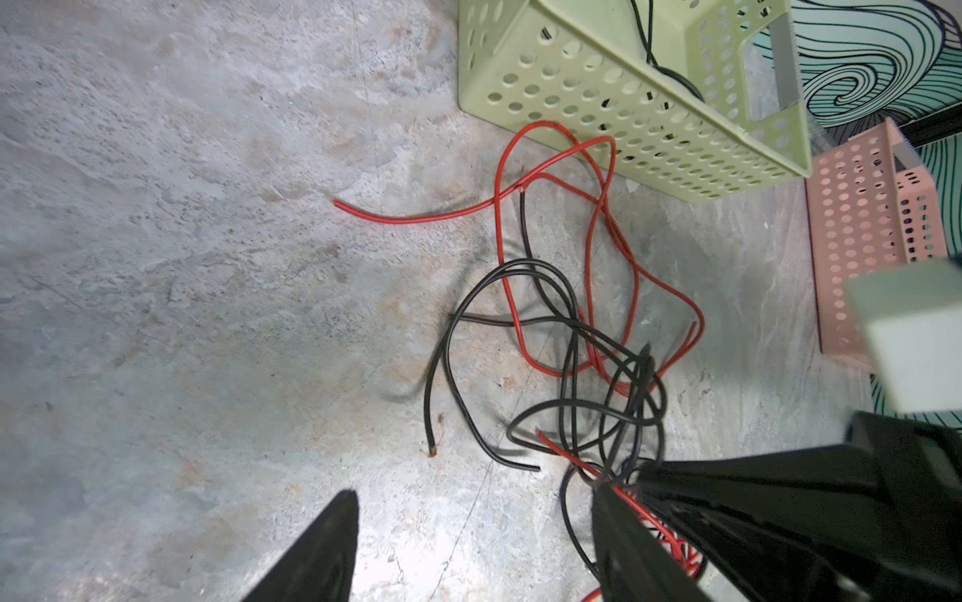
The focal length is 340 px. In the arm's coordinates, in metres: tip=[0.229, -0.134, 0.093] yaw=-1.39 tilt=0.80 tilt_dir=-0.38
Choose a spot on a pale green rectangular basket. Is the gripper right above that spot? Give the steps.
Pale green rectangular basket: at (549, 57)
Going straight down, the gripper lands at: (392, 445)
Offset right in the picture ≈ 0.054 m
Offset up in the picture ≈ 0.177 m
Picture right, in the arm's axes = (cos(yaw), sin(yaw)) = (cos(-1.39), sin(-1.39)) = (0.180, -0.984)
Picture up, in the arm's axes = (-sin(yaw), cos(yaw)) = (0.984, 0.180)
Move = offset right * picture right + offset up * picture up = 0.054 * (0.180, -0.984) + 0.177 * (0.984, 0.180) = (0.184, -0.021) m
Target = tip + move = (0.229, -0.134) + (0.184, -0.021) = (0.413, -0.155) m
Length of the move = sqrt(0.184^2 + (-0.021)^2) = 0.185 m
Lined up (within 0.02 m)? 0.185 >= 0.02, so no
